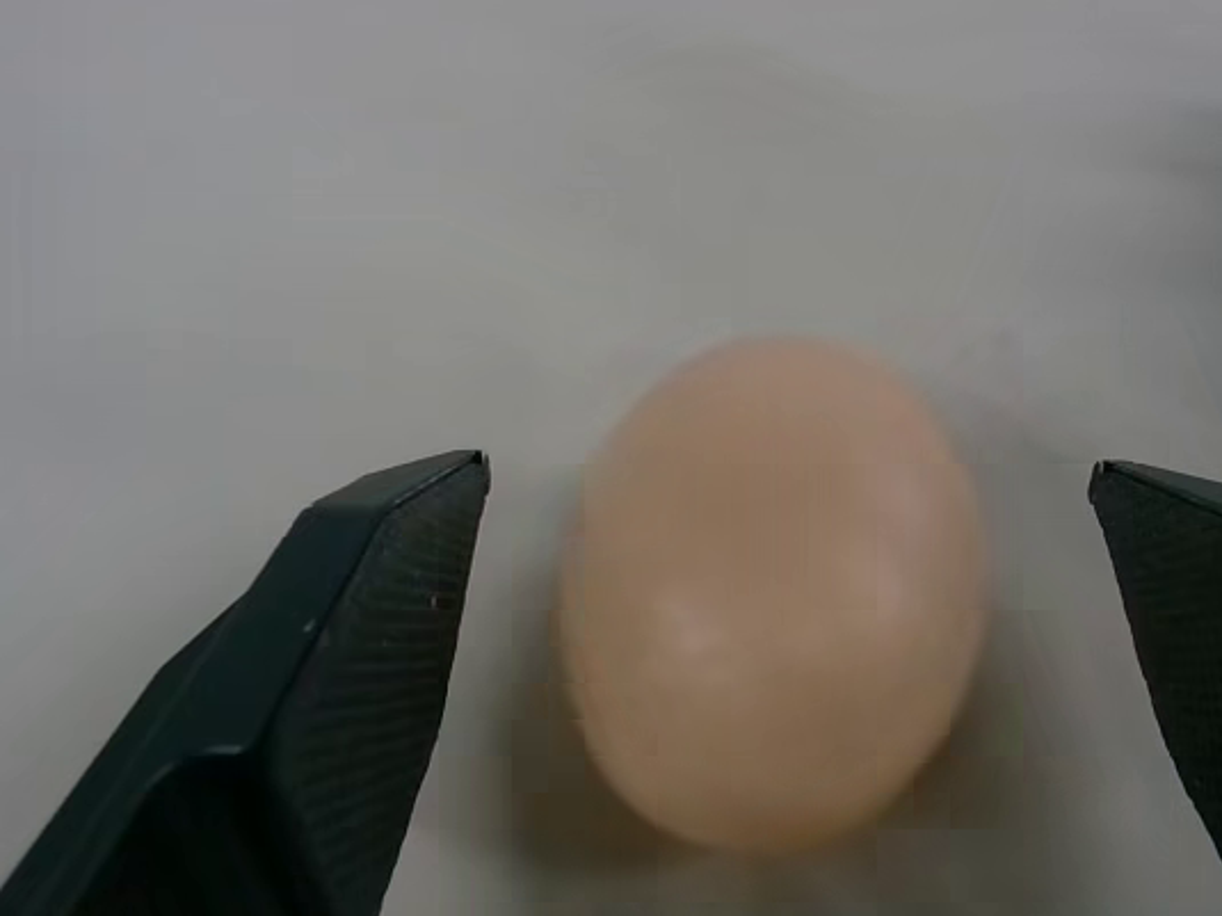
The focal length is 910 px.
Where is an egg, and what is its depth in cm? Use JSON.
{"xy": [773, 608], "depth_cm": 8.5}
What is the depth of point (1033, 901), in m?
0.08
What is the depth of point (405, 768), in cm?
7.6
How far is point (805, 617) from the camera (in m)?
0.09
